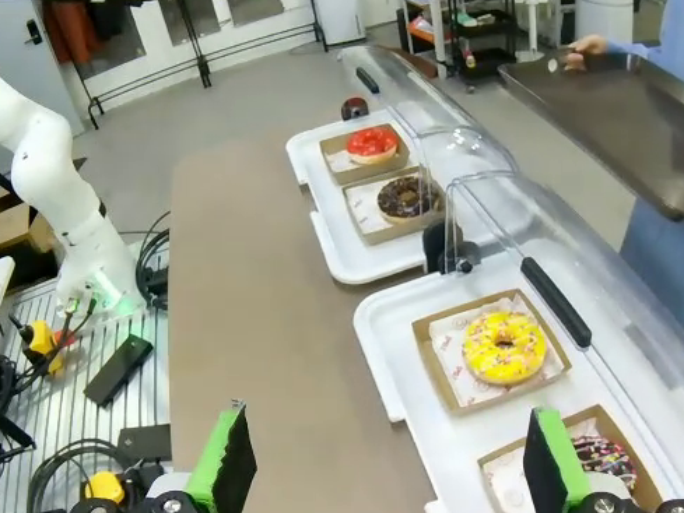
<question>how far point (x=301, y=401) from point (x=574, y=508)
[cm]</question>
<answer>Best guess: 50.8 centimeters.</answer>
<question>what depth is point (x=301, y=401) at
[cm]</question>
<answer>Around 57.6 centimeters.</answer>
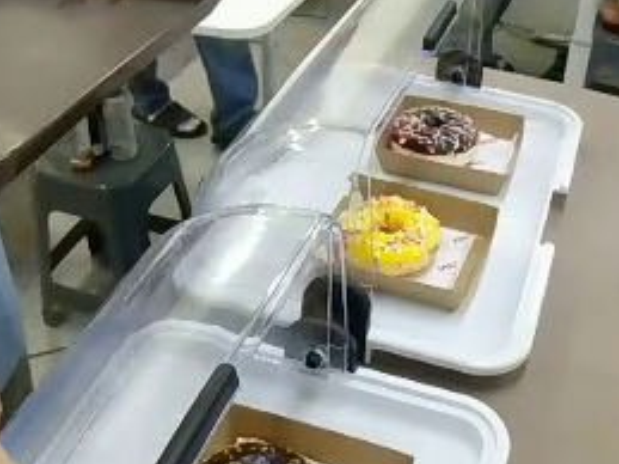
<question>how far point (x=342, y=132) from point (x=304, y=214)
[cm]</question>
<answer>Best guess: 10.2 centimeters.</answer>
<question>what depth is point (x=96, y=197) at
[cm]</question>
<answer>Around 175.7 centimeters.</answer>
